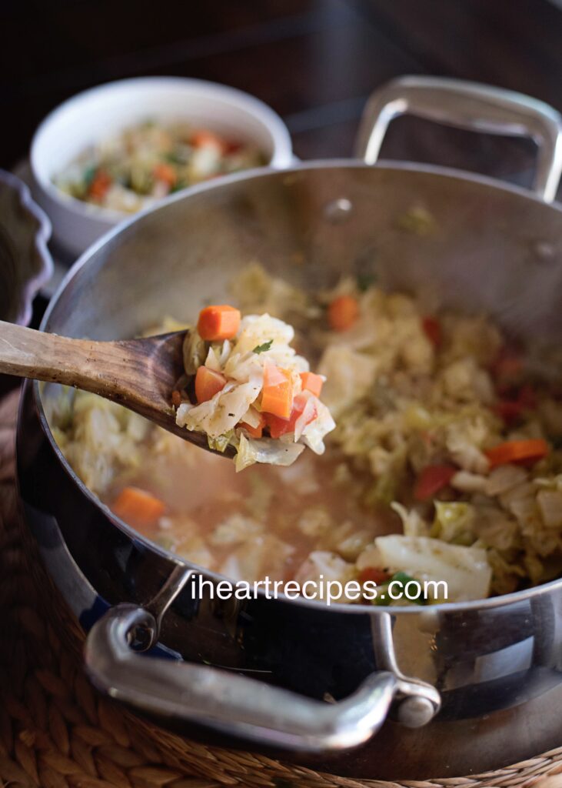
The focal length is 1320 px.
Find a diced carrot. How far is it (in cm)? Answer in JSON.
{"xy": [517, 452], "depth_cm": 55.4}
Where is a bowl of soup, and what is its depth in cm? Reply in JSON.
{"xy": [145, 148], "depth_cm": 70.9}
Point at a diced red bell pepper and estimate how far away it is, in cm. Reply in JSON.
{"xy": [290, 422], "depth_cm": 47.4}
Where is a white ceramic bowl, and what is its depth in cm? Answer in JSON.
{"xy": [124, 114], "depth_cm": 72.0}
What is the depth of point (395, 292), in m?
0.613
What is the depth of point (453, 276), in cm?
60.3
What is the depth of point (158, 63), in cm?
84.6
